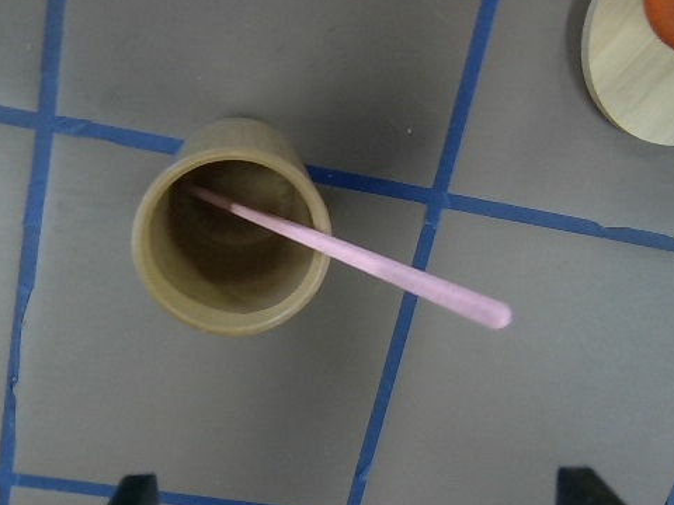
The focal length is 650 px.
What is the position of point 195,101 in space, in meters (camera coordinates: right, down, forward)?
(-0.082, -0.088, 0.375)

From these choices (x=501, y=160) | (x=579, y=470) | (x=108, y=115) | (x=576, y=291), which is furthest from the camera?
(x=576, y=291)

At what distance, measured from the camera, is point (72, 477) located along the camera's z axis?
0.436 meters

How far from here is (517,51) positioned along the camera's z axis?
1.277 ft

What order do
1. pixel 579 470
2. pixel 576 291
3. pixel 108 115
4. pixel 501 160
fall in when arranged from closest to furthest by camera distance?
pixel 579 470, pixel 108 115, pixel 501 160, pixel 576 291

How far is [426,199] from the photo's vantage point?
409 millimetres

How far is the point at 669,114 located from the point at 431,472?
284mm

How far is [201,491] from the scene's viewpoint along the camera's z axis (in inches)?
17.77

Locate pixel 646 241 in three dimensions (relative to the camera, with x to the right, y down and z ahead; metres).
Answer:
(0.204, -0.007, 0.435)

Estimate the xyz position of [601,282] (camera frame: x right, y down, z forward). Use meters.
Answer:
(0.176, 0.020, 0.440)

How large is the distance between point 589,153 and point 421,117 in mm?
110

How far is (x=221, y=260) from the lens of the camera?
35.7 cm

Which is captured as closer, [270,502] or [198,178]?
[198,178]

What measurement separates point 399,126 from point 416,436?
0.710 ft

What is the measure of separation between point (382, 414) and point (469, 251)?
0.128 meters

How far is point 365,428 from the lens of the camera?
452 mm

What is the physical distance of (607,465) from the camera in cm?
48.5

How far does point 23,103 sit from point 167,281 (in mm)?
167

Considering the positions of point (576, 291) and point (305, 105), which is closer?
point (305, 105)

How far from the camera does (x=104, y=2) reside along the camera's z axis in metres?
0.353

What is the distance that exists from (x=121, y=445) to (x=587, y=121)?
0.369 metres

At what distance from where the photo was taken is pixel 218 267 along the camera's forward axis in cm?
34.6
